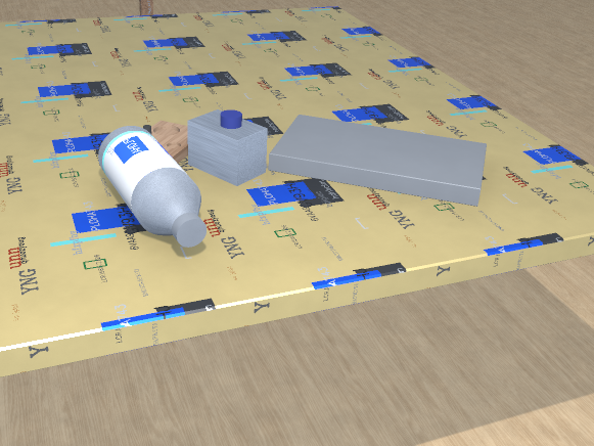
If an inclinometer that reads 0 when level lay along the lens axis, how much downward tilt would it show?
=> 31°.
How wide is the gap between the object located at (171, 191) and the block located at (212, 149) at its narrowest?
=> 1.7 inches.
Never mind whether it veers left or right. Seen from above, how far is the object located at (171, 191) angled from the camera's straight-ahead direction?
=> 31°.
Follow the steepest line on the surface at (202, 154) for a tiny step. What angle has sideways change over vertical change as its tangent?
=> 0°.
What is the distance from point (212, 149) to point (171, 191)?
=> 6.1 inches.
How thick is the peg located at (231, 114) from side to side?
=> 1.0 inches.
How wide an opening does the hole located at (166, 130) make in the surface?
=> 1.3 inches.
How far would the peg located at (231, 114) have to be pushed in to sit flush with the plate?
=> 0.5 inches.
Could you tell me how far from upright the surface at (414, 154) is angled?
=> 90°.
